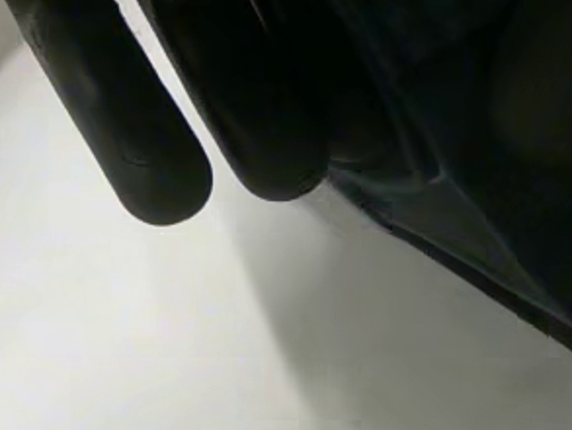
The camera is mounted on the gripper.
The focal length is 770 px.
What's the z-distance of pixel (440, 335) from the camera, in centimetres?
That's 15.7 cm.

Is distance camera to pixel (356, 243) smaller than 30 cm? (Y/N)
Y

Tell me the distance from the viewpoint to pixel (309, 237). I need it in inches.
That's 8.1 in.

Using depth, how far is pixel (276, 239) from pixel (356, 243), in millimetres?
About 32 mm apart.

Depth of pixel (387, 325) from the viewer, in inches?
6.6 in from the camera.

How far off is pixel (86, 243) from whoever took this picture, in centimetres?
Close to 30.3 cm.

